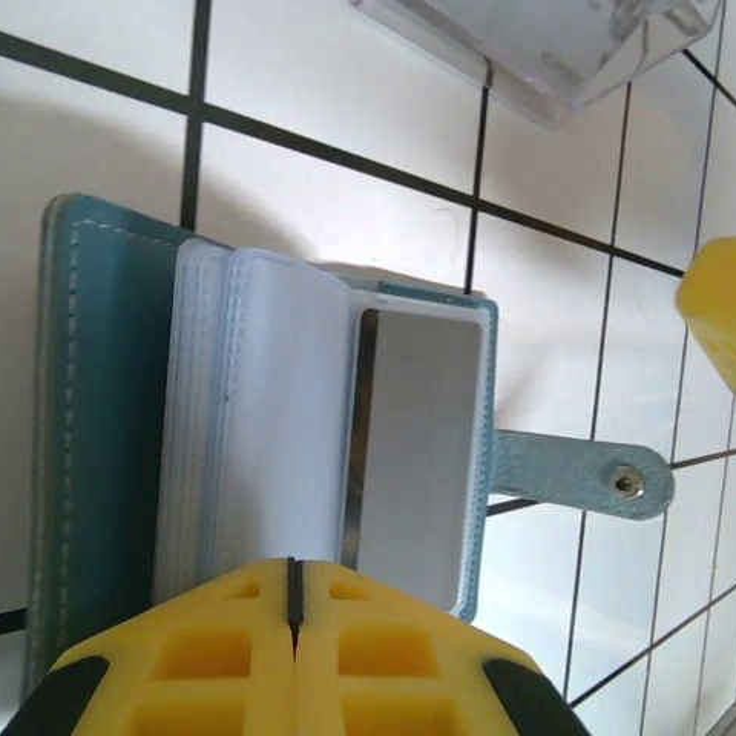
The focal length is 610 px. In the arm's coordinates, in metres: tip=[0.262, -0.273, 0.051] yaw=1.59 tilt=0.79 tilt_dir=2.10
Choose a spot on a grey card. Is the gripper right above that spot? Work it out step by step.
Grey card: at (413, 445)
Spot straight below the gripper: (157, 519)
Offset right in the image ≈ 0.067 m
Offset up in the image ≈ 0.009 m
Image right, in the arm's axes = (cos(yaw), sin(yaw)) = (cos(1.59), sin(1.59)) = (-0.019, 1.000)
Image up, in the arm's axes = (-sin(yaw), cos(yaw)) = (-1.000, -0.019)
Move = offset right × image right + offset up × image up = 0.067 × (-0.019, 1.000) + 0.009 × (-1.000, -0.019) = (-0.010, 0.067) m
Goal = tip + move = (0.262, -0.273) + (-0.010, 0.067) = (0.252, -0.206) m
Length of the move = √((-0.010)² + 0.067²) = 0.068 m
Lined up (within 0.02 m)? 0.068 ≥ 0.02, so no
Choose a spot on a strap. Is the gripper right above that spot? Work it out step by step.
Strap: at (591, 479)
Spot straight below the gripper: (157, 519)
Offset right in the image ≈ 0.123 m
Offset up in the image ≈ -0.006 m, ignoring height (the point only appears above the landing spot because of the viewpoint)
Image right, in the arm's axes = (cos(yaw), sin(yaw)) = (cos(1.59), sin(1.59)) = (-0.019, 1.000)
Image up, in the arm's axes = (-sin(yaw), cos(yaw)) = (-1.000, -0.019)
Move = offset right × image right + offset up × image up = 0.123 × (-0.019, 1.000) + (-0.006) × (-1.000, -0.019) = (0.004, 0.123) m
Goal = tip + move = (0.262, -0.273) + (0.004, 0.123) = (0.266, -0.150) m
Length of the move = √(0.004² + 0.123²) = 0.123 m
Lined up (within 0.02 m)? 0.123 ≥ 0.02, so no
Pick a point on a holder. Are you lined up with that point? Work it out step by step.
Holder: at (98, 462)
Spot straight below the gripper: (157, 519)
Offset right in the image ≈ -0.029 m
Offset up in the image ≈ 0.025 m
Image right, in the arm's axes = (cos(yaw), sin(yaw)) = (cos(1.59), sin(1.59)) = (-0.019, 1.000)
Image up, in the arm's axes = (-sin(yaw), cos(yaw)) = (-1.000, -0.019)
Move = offset right × image right + offset up × image up = -0.029 × (-0.019, 1.000) + 0.025 × (-1.000, -0.019) = (-0.024, -0.029) m
Goal = tip + move = (0.262, -0.273) + (-0.024, -0.029) = (0.238, -0.302) m
Length of the move = √((-0.024)² + (-0.029)²) = 0.038 m
Lined up (within 0.02 m)? 0.038 ≥ 0.02, so no
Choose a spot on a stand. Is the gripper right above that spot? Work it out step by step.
Stand: at (565, 54)
Spot straight below the gripper: (157, 519)
Offset right in the image ≈ 0.128 m
Offset up in the image ≈ 0.121 m
Image right, in the arm's axes = (cos(yaw), sin(yaw)) = (cos(1.59), sin(1.59)) = (-0.019, 1.000)
Image up, in the arm's axes = (-sin(yaw), cos(yaw)) = (-1.000, -0.019)
Move = offset right × image right + offset up × image up = 0.128 × (-0.019, 1.000) + 0.121 × (-1.000, -0.019) = (-0.123, 0.126) m
Goal = tip + move = (0.262, -0.273) + (-0.123, 0.126) = (0.139, -0.147) m
Length of the move = √((-0.123)² + 0.126²) = 0.176 m
Lined up (within 0.02 m)? 0.176 ≥ 0.02, so no
